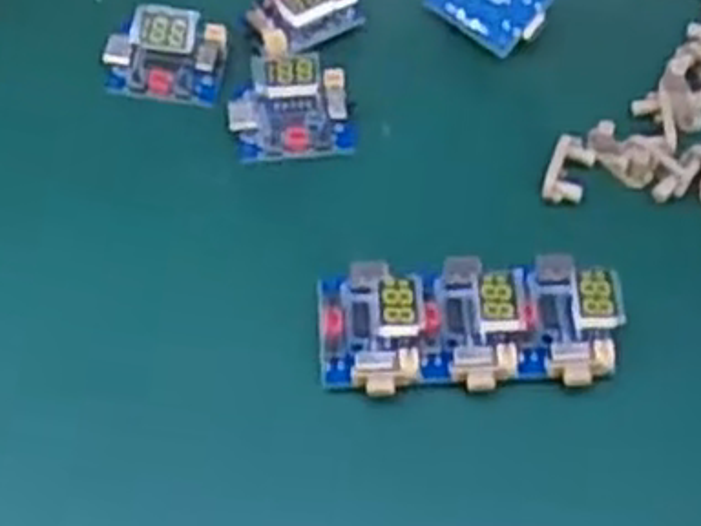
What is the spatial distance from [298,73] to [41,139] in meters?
0.07

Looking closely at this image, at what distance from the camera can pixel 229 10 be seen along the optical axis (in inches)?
13.24

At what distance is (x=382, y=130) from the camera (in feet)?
1.05

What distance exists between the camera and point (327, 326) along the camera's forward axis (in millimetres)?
283

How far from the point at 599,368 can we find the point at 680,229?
1.87 inches

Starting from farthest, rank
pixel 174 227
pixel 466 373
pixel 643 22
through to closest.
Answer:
pixel 643 22
pixel 174 227
pixel 466 373

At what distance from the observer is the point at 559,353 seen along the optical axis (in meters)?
0.28

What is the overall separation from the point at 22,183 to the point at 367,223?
0.09 m

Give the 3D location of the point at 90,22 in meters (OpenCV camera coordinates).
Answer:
(-0.069, -0.064, 0.341)

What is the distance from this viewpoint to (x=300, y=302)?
0.960 feet

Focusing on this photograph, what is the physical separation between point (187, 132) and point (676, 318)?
0.422 feet

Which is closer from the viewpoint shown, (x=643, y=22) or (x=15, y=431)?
(x=15, y=431)

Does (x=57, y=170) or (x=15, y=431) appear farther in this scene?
(x=57, y=170)

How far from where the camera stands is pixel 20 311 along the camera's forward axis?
0.29 m

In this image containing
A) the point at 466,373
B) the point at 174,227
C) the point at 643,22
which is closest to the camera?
the point at 466,373

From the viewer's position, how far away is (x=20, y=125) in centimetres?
31.9

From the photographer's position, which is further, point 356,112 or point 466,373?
point 356,112

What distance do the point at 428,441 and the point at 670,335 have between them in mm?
62

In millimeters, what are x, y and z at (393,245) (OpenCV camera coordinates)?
(10, -4, 302)

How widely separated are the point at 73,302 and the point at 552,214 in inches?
4.55

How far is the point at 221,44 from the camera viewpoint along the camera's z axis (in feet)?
1.08

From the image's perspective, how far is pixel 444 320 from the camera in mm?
285

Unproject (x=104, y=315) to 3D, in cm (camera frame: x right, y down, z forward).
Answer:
(-5.6, 1.2, 29.0)
